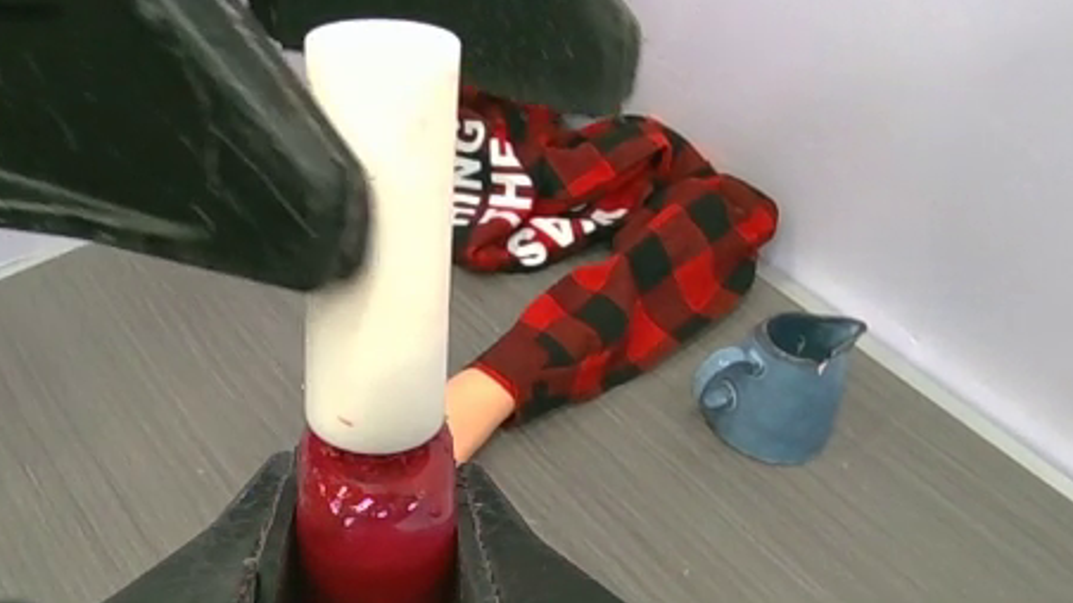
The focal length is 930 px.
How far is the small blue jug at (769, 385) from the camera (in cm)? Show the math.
Real size ≈ 10.2 cm
Edge pixels: (747, 453), (793, 314)
Size in pixels = √((793 - 747)² + (453 - 314)²) = 146 px
Depth = focal length × real size / size in pixels = 930 × 10.2 / 146 = 65.0 cm
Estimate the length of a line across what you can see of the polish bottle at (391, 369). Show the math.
Real size ≈ 1.6 cm
Edge pixels: (305, 369), (445, 370)
Size in pixels = √((445 - 305)² + (370 - 369)²) = 140 px
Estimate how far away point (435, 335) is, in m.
0.10
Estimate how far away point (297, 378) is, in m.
0.70
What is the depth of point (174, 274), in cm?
77.5
